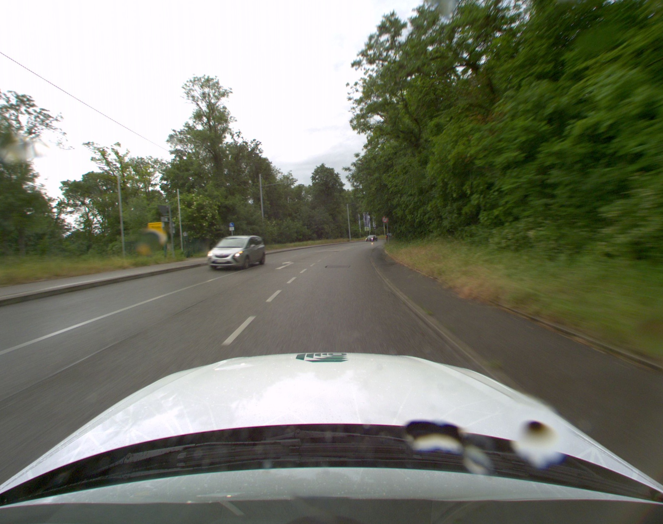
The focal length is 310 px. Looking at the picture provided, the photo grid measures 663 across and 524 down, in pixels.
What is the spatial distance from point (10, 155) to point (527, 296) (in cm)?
2185

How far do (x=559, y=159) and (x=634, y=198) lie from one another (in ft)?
5.75

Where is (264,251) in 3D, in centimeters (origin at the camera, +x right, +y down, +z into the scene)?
(-387, -58, 1744)

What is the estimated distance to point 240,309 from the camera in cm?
668

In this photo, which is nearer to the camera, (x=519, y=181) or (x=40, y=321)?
(x=40, y=321)

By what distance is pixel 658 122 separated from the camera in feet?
17.1

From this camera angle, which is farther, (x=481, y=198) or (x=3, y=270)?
(x=3, y=270)

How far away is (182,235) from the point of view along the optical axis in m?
28.6

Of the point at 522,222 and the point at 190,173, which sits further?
the point at 190,173

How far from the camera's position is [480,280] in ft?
20.8

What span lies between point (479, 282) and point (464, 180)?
19.6 feet

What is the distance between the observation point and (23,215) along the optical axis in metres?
15.0

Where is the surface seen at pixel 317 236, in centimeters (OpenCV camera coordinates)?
(-316, -550, 6630)

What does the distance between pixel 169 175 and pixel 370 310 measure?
149 ft

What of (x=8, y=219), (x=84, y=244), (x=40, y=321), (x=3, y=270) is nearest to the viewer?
(x=40, y=321)

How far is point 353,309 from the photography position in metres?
6.80

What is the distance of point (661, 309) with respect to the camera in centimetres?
357

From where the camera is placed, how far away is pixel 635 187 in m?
4.93

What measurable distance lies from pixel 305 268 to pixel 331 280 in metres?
4.06

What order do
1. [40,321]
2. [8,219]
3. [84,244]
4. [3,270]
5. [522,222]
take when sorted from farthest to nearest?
[84,244]
[8,219]
[3,270]
[522,222]
[40,321]

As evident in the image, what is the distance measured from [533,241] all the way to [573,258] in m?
1.80

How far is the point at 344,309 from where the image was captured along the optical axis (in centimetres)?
668

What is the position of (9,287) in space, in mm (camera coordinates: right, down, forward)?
(-10208, 795, 9397)
